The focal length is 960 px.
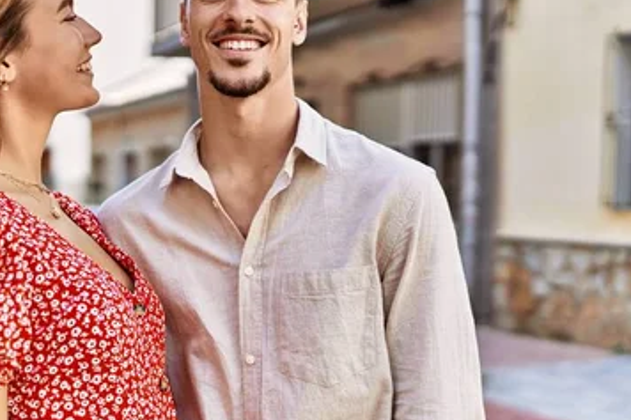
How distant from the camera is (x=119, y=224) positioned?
1.77 meters

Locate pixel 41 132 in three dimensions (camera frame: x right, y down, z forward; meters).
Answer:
(-0.47, -0.13, 1.63)

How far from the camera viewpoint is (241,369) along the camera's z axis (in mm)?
1576

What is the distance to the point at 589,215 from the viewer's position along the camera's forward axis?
9.35 metres

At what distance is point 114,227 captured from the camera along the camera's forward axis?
5.83 feet

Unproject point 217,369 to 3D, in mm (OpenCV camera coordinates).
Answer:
(-165, 268, 1596)

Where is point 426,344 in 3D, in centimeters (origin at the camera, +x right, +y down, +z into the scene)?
(18, 21, 153)

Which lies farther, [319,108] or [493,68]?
[319,108]

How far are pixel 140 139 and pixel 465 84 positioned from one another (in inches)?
533

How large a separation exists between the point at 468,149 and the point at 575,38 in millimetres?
1484

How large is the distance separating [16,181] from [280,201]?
437 mm

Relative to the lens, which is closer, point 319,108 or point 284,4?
point 284,4

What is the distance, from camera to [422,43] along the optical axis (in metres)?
11.6

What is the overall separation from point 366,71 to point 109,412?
1152 centimetres

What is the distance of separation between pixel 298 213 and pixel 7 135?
0.50m

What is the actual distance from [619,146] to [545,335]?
2.10 m

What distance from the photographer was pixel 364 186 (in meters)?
1.60

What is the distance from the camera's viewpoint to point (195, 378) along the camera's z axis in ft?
5.27

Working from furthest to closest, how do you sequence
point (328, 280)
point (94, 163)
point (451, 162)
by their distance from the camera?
point (94, 163) > point (451, 162) > point (328, 280)

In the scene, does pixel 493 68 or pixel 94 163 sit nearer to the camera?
pixel 493 68

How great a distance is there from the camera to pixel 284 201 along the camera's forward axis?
5.32 feet

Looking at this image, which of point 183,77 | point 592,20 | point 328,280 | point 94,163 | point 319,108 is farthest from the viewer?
point 94,163

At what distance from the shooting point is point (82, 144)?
1094 inches
